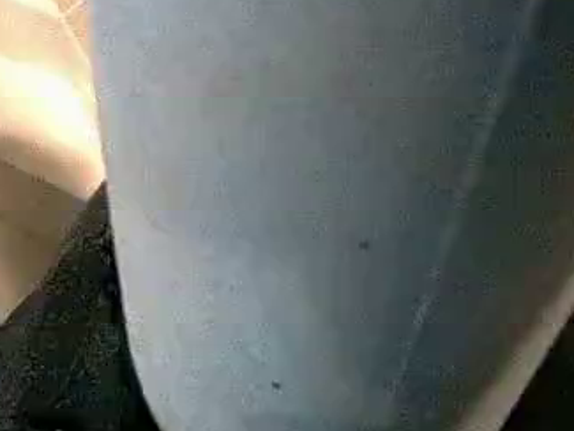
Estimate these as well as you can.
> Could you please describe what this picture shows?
It is a blurry close-up of a smooth, pale blue-grey surface with rounded edges, a faint lengthwise line and a couple of small dark specks, with dark areas near the bottom corners and a brightly lit beige area at the upper left.
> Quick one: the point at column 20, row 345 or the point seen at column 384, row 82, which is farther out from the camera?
It's the point at column 20, row 345.
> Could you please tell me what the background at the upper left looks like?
A brightly lit beige surface
